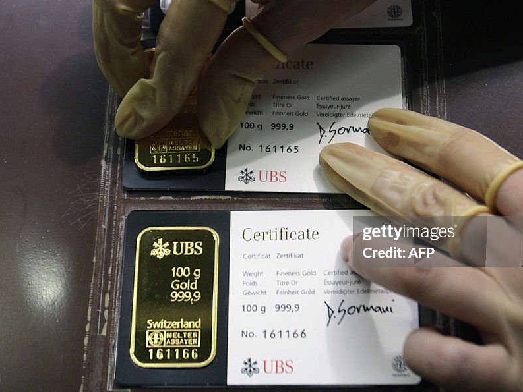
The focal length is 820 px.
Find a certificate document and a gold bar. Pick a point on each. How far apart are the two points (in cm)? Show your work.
Certificate document: at (253, 304), depth ≈ 26.3 cm
Gold bar: at (175, 297), depth ≈ 26.3 cm
Offset across the image ≈ 2.5 cm
Depth offset = 26.3 − 26.3 = 0.0 cm
Straight-line distance = √(offset across the image² + depth offset²) = √(2.5² + 0.0²) = 2.5 cm
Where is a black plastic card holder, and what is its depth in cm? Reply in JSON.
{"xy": [219, 163], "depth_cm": 27.8}
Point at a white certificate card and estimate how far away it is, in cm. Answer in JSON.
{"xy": [309, 306], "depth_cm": 26.2}
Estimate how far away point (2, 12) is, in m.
0.299
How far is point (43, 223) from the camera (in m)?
0.274
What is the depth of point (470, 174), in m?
0.250
